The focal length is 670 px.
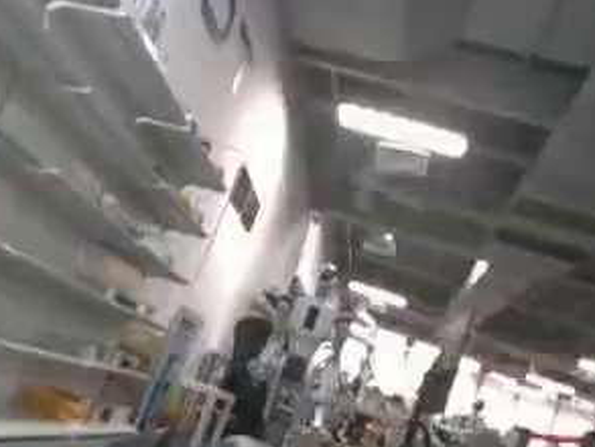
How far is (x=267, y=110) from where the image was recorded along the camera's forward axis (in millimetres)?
5810

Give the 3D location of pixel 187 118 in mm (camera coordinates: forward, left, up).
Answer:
(3175, 523, 489)

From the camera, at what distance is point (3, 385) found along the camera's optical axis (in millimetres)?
2657

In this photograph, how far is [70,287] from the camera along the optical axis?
2.815m

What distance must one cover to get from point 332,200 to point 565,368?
11.815ft

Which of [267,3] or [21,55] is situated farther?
[267,3]

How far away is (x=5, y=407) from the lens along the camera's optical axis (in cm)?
269.4

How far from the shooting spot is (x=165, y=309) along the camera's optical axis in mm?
4370

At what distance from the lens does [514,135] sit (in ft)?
20.715

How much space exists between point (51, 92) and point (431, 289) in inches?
269.59

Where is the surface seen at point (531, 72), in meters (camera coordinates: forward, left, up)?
(5.588, -1.898, 1.220)

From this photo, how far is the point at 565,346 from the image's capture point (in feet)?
26.828

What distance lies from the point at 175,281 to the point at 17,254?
186.0cm

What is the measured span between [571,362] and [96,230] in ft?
22.280

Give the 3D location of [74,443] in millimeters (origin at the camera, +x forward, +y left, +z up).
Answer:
(3016, 1060, -1041)

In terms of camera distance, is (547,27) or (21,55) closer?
(21,55)

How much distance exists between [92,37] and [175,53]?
1.113m

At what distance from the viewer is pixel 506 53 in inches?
223.15

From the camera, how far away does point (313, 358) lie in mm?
4561

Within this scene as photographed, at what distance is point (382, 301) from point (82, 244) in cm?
590.2
